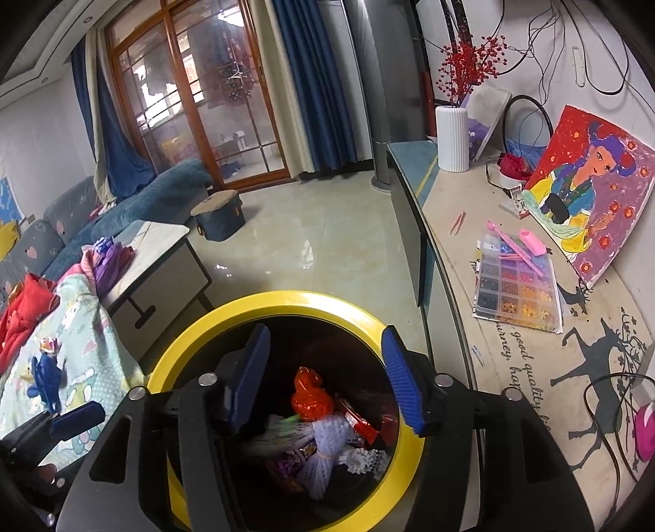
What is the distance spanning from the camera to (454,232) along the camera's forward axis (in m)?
0.427

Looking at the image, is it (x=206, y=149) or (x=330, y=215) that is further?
(x=206, y=149)

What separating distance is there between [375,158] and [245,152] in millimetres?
1280

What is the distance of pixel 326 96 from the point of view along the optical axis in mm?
1437

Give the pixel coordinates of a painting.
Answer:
(590, 192)

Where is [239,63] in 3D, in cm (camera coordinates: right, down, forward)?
(-74.1, -177.3, 152.9)

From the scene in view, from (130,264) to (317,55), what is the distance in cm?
164.2

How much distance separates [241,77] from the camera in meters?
1.617

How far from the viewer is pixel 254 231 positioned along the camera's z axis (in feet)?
4.992

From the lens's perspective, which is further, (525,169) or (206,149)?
(206,149)

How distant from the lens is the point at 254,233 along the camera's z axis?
4.926ft

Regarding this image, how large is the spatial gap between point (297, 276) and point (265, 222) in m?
0.627

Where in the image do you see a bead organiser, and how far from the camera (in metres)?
(518, 293), 0.266 metres

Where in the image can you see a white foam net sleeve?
(328, 446)

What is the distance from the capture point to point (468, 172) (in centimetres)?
61.2

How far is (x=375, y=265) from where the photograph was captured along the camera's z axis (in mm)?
1058

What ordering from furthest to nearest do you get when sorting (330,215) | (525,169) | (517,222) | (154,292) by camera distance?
(330,215) → (154,292) → (525,169) → (517,222)

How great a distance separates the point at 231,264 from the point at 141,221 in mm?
570

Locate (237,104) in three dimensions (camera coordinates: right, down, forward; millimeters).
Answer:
(-784, -1464, 1781)

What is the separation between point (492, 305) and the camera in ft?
0.875
